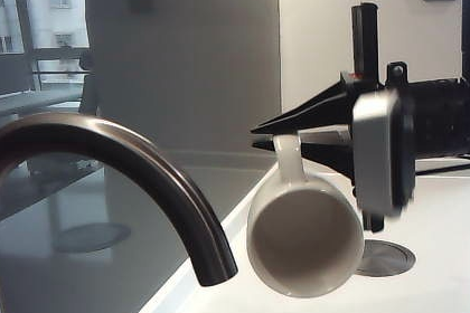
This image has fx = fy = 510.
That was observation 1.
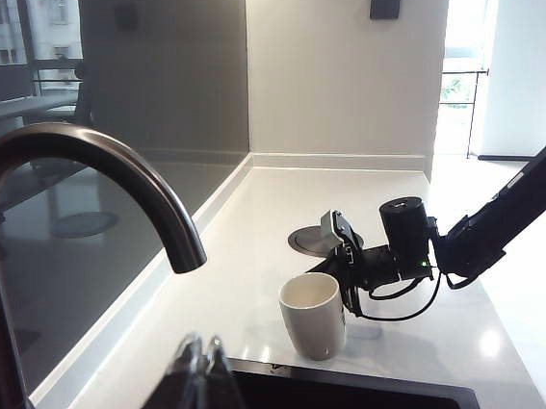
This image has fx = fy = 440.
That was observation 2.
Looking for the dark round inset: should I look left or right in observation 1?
left

